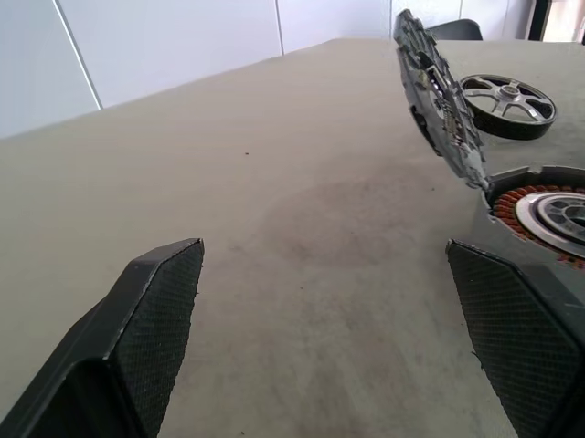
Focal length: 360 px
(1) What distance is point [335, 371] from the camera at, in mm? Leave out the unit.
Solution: 145
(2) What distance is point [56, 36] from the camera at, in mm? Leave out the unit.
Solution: 464
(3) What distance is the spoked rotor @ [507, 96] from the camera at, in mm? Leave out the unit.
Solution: 287
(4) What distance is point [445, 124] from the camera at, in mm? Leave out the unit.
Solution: 149
